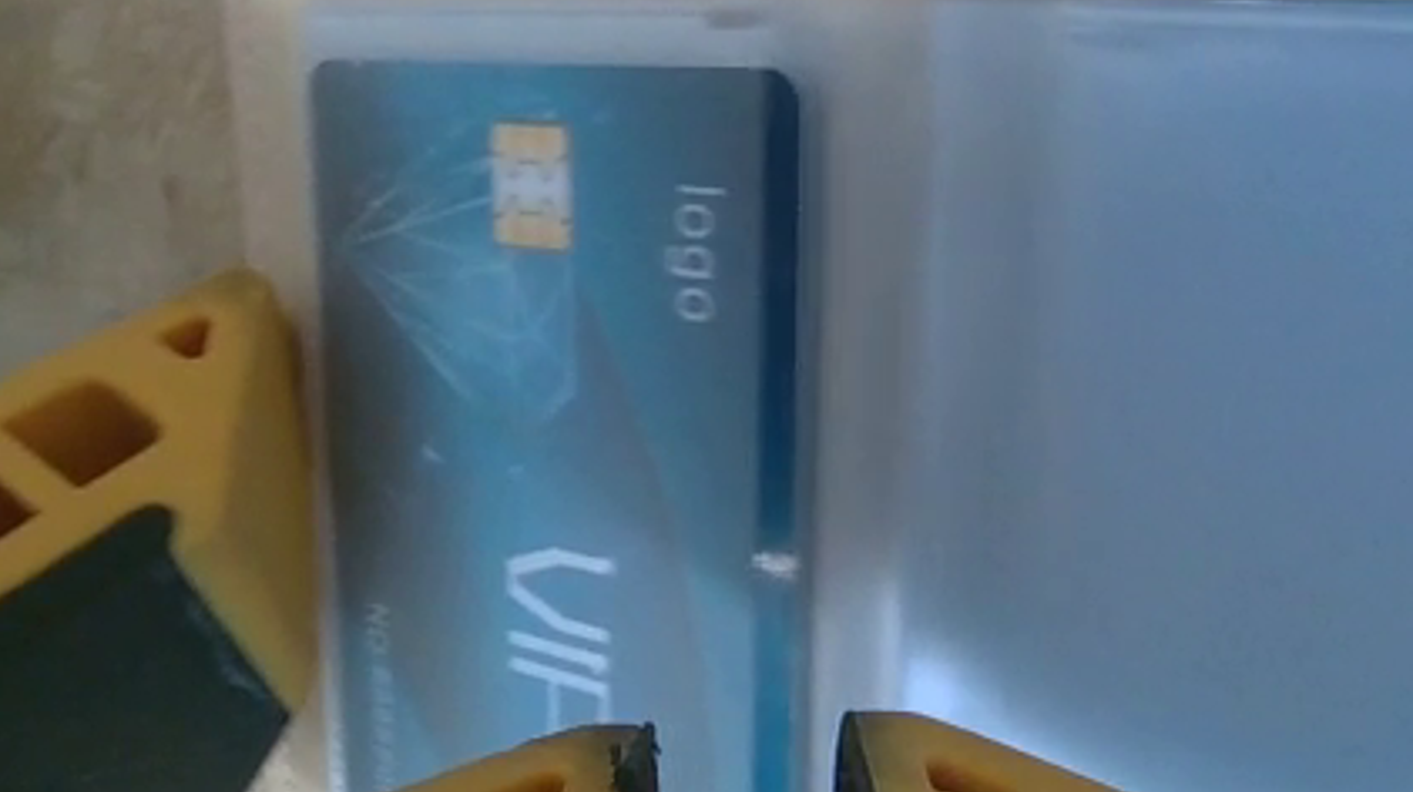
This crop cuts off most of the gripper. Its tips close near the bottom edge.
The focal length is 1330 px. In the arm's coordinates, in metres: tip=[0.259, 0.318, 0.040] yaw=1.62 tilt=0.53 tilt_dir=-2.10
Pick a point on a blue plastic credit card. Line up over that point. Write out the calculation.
Blue plastic credit card: pixel (565, 478)
Going straight down, the gripper lands at: (870, 648)
Error right in the image ≈ -0.029 m
Error up in the image ≈ 0.011 m
Image right, in the arm's axes = (cos(yaw), sin(yaw)) = (cos(1.62), sin(1.62)) = (-0.049, 0.999)
Image up, in the arm's axes = (-sin(yaw), cos(yaw)) = (-0.999, -0.049)
Move = error right * image right + error up * image up = -0.029 * (-0.049, 0.999) + 0.011 * (-0.999, -0.049) = (-0.010, -0.030) m
Goal = tip + move = (0.259, 0.318) + (-0.010, -0.030) = (0.249, 0.288) m
Distance to move = sqrt((-0.010)^2 + (-0.030)^2) = 0.032 m
Lined up before moving (within 0.02 m)? 0.032 >= 0.02, so no
